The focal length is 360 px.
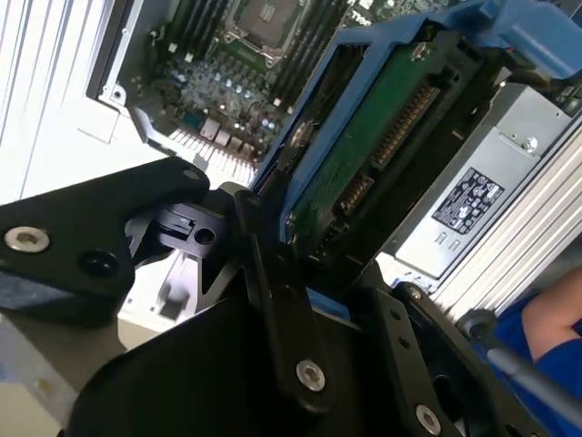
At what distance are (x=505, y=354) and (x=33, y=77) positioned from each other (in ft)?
2.742

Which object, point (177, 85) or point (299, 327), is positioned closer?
point (299, 327)

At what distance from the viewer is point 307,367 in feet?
0.224

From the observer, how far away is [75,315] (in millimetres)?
65

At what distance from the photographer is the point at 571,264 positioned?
99.7cm

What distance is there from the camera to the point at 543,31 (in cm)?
7.7

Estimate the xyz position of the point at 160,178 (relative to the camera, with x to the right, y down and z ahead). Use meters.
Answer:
(-0.036, -0.011, 0.101)

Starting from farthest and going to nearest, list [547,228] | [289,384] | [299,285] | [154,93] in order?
[547,228] > [154,93] > [299,285] > [289,384]

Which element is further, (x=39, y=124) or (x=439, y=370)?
(x=39, y=124)

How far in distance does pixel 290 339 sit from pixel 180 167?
6.5 centimetres

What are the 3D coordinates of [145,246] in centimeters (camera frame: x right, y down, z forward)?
(-4.1, 0.8, 10.4)

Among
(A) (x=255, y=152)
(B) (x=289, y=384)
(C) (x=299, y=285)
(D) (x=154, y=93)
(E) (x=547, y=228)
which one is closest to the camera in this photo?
(B) (x=289, y=384)

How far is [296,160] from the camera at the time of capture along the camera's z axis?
0.491 feet

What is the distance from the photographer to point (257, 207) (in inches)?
4.69

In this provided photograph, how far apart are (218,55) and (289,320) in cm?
43.7

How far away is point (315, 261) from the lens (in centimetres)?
11.3

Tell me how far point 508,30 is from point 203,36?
0.425m

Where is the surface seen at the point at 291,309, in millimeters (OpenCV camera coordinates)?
(0, 21, 80)

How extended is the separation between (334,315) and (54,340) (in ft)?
0.214

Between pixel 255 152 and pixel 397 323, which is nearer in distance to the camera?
pixel 397 323

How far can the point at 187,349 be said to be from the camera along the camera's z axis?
6.8 centimetres

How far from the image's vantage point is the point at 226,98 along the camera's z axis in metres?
0.466

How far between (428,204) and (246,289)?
0.333 m
